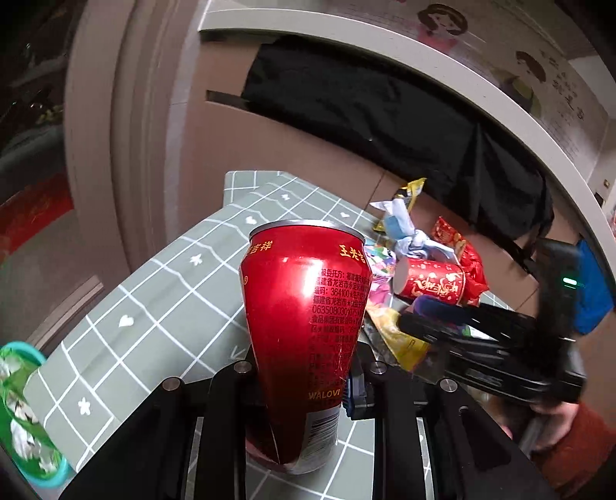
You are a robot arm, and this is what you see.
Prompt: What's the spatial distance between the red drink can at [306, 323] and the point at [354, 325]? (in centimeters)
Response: 1.9

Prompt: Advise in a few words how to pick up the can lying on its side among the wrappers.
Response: Grip gently around its middle; don't let it roll.

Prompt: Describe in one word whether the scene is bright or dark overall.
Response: Bright

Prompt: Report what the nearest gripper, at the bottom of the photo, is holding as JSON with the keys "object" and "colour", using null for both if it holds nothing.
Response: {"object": "drink can", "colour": "red"}

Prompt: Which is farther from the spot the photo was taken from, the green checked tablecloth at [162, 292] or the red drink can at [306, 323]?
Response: green checked tablecloth

